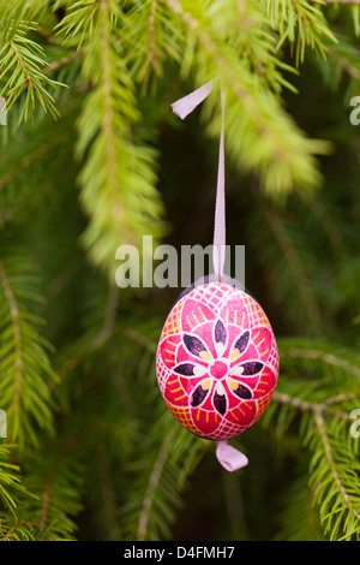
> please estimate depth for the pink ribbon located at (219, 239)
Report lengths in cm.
The pink ribbon located at (219, 239) sits about 30.7 cm away.
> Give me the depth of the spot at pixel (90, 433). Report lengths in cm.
About 40.8 cm from the camera.
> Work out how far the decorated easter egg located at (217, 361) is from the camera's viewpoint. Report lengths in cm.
Looks like 30.1 cm.
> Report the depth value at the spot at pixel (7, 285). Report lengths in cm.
Its depth is about 36.9 cm.
